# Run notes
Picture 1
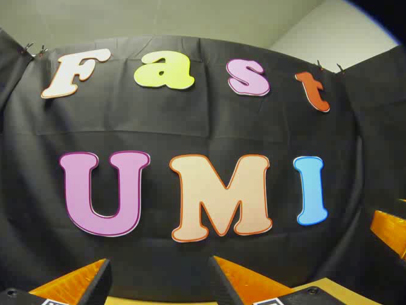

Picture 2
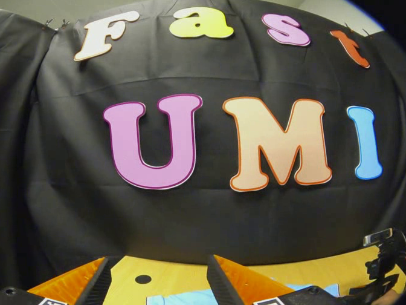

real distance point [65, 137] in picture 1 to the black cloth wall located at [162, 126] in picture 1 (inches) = 12.7
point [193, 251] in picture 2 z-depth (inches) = 21.9
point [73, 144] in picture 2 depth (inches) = 21.0
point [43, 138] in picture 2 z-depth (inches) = 21.0
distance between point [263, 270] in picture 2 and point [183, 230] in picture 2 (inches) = 12.8
